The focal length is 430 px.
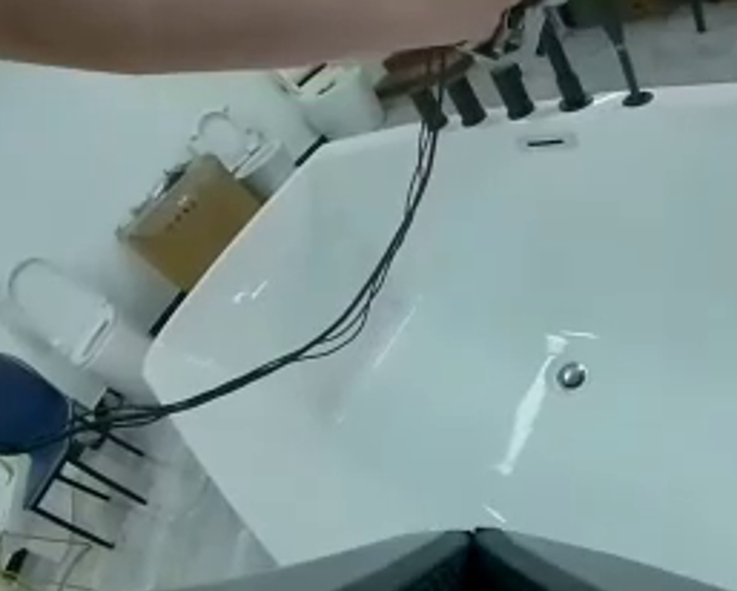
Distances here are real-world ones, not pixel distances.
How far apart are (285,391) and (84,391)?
2.209 m

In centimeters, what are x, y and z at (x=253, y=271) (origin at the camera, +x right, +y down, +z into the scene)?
(-28.4, -6.1, 109.3)

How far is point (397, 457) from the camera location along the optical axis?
941 mm

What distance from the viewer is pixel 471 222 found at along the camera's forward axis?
86.4 cm

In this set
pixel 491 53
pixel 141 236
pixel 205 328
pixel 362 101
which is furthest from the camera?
pixel 362 101

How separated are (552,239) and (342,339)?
63.1cm

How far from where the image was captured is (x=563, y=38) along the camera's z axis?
2.249 metres

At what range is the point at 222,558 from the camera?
128.0cm

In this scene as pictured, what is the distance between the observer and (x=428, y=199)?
920 millimetres

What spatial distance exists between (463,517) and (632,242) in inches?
23.51

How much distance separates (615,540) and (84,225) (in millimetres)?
3038

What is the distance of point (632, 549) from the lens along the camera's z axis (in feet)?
1.754

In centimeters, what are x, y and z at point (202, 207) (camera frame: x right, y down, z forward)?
(-82.8, -43.0, 216.3)

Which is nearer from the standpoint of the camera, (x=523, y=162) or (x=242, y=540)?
(x=523, y=162)

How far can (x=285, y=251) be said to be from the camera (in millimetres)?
1124

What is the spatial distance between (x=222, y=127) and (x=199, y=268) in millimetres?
1026

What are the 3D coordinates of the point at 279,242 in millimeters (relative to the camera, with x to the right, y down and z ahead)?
(-226, -134, 1120)

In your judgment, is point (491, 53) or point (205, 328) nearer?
point (491, 53)

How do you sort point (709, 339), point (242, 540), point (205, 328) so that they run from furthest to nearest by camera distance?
point (242, 540), point (205, 328), point (709, 339)

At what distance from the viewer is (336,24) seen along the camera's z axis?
0.896 feet

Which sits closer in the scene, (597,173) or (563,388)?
(597,173)

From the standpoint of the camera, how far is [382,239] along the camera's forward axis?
1.138 metres

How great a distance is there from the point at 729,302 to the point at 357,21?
65.5 cm
